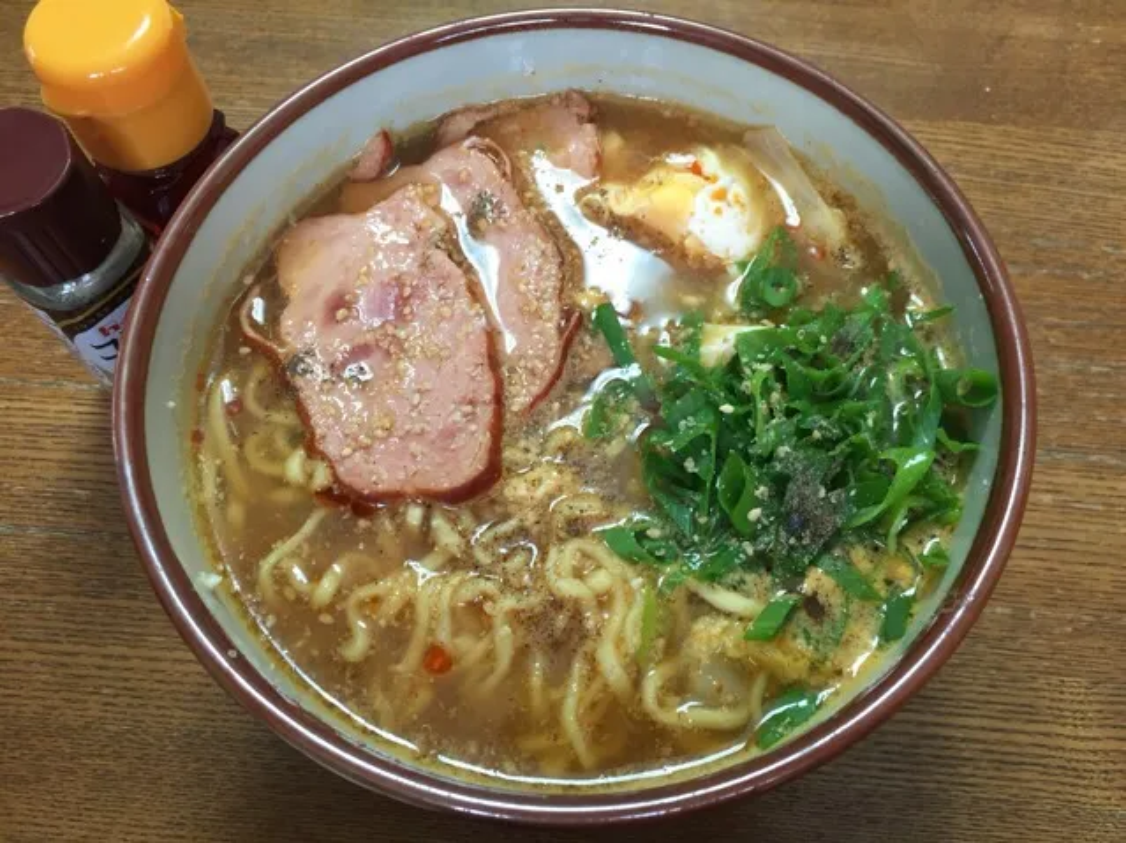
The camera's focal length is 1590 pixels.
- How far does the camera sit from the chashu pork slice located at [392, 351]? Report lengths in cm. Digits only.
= 35.1
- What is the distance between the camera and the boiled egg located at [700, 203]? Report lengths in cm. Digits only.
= 36.6
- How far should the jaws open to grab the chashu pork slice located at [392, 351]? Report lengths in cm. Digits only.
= 4.5
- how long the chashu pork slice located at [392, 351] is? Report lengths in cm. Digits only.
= 6.6
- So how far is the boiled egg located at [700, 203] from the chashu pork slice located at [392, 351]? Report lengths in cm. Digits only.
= 7.9
